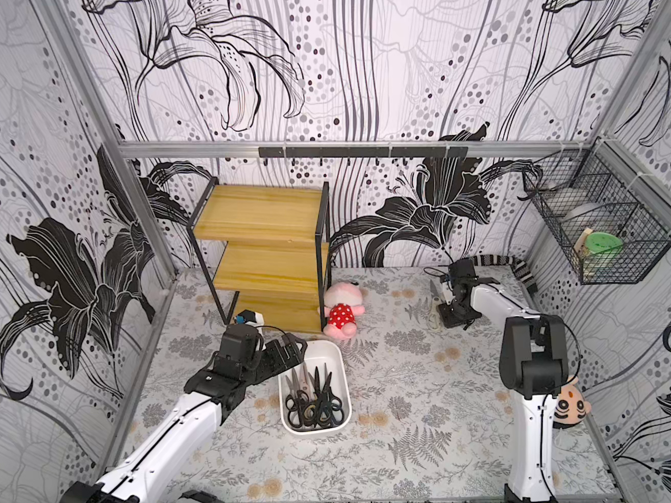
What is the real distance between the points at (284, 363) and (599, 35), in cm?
93.6
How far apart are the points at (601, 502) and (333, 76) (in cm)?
110.1
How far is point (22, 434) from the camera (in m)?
0.69
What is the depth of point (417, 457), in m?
0.85
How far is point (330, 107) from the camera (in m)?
0.88
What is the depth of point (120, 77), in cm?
82.0
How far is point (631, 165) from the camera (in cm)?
80.8
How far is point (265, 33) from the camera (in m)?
0.77
